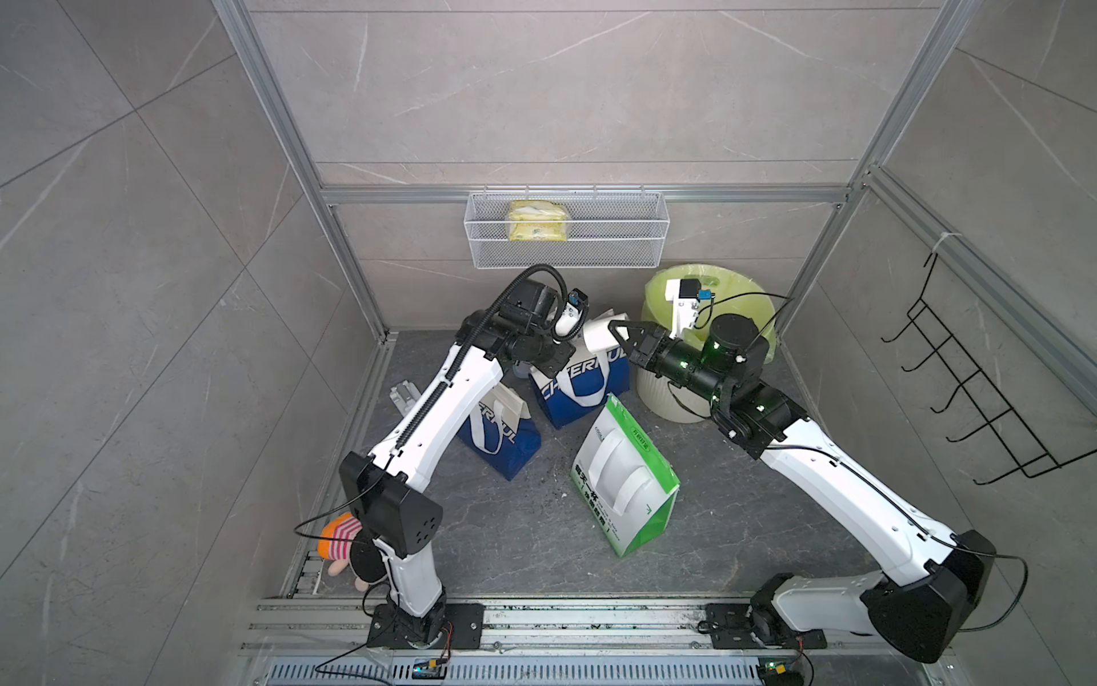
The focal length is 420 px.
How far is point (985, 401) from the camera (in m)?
0.672
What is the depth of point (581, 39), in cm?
72.9
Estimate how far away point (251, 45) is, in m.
0.718
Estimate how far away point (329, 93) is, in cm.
79.7
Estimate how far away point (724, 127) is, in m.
0.844
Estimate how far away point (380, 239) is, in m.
1.041
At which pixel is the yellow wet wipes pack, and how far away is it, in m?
(529, 220), 0.888 m
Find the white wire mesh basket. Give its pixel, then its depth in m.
(601, 231), 0.906 m
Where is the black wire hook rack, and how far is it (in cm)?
(1003, 423), 65.1 cm
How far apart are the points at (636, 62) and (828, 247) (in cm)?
64.5
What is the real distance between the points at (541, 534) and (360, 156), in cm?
88.7
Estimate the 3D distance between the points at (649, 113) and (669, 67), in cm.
8.0
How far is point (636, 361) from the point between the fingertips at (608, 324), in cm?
10.1
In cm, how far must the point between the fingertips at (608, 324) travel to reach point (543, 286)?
12.8
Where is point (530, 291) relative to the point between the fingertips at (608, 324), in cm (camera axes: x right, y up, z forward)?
-11.9, 3.9, -7.7
